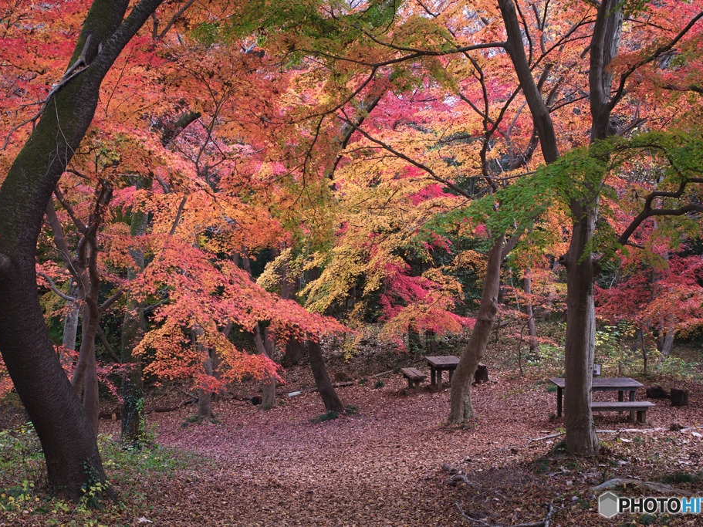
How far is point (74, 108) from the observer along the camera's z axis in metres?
4.78

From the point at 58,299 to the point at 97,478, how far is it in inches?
469

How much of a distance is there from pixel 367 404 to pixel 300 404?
7.18 feet

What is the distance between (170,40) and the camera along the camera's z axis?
24.6 feet

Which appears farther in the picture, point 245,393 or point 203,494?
point 245,393

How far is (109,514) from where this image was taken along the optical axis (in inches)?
191

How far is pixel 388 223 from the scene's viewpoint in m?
9.76

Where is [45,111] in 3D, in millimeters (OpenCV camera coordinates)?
(-2973, -1479, 4777)

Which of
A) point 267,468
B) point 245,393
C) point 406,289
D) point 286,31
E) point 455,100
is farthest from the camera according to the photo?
point 245,393

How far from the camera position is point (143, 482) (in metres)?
6.17

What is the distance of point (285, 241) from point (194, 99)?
5.66m

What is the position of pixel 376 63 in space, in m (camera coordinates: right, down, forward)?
(0.28, -2.29, 5.73)

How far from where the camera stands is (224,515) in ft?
18.1

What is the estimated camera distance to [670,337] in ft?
48.2

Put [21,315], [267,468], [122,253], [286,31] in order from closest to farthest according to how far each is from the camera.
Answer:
1. [21,315]
2. [286,31]
3. [267,468]
4. [122,253]

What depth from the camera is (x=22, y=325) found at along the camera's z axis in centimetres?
446

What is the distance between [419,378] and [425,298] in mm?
2368

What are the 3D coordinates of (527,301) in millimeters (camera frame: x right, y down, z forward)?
(5334, 1147, 15275)

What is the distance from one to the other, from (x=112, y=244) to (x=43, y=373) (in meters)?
4.88

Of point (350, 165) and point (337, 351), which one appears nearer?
point (350, 165)

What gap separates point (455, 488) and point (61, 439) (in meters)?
4.33

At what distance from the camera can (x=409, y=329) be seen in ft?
57.9

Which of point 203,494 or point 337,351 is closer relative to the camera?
point 203,494
